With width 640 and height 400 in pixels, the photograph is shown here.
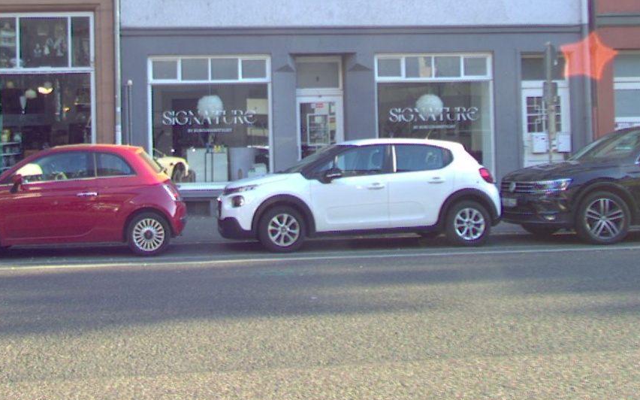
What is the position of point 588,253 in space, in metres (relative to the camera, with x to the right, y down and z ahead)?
(3.21, 0.59, 9.88)

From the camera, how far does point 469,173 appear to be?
10589mm

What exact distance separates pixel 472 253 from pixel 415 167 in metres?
2.35

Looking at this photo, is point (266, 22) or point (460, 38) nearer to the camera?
point (266, 22)

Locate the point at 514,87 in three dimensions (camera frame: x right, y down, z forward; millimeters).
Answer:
(3751, -2172, 15338)

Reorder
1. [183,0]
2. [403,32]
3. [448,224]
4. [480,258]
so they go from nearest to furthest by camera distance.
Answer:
[480,258] → [448,224] → [183,0] → [403,32]

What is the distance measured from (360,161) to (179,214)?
3102 mm

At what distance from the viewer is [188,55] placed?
45.3ft

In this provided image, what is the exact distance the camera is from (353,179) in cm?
1022

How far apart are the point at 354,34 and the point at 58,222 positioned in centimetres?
728

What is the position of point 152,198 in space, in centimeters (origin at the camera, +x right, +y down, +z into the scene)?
(-221, -2, 973)

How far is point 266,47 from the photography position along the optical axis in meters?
14.1

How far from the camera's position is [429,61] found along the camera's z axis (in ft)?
49.6

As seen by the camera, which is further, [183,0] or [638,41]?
[638,41]

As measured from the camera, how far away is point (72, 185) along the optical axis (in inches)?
376

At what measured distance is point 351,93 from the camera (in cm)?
1471

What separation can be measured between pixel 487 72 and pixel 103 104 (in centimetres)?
752

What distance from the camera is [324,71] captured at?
1501 cm

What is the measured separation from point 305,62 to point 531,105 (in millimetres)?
4606

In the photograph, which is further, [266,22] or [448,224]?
[266,22]

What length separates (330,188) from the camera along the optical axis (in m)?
10.1

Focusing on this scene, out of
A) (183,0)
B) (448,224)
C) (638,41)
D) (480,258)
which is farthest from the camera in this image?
(638,41)

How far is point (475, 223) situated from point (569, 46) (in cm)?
648
